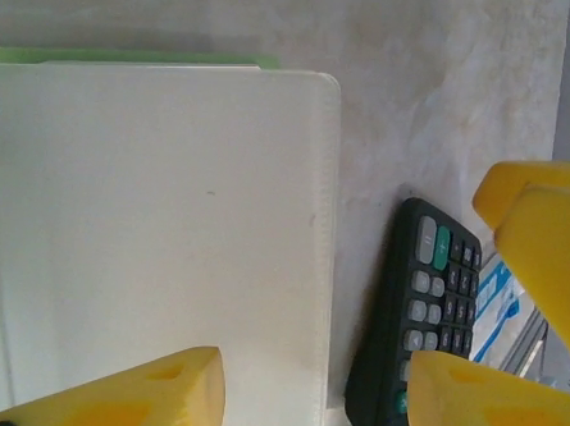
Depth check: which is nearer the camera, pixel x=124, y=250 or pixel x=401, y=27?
Pixel x=124, y=250

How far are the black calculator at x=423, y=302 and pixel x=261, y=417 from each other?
About 98 millimeters

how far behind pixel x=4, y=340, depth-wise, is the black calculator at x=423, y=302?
About 131 millimeters

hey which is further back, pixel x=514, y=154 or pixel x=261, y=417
Pixel x=514, y=154

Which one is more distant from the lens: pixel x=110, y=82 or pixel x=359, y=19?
Pixel x=359, y=19

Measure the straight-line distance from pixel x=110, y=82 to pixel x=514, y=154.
About 353 millimeters

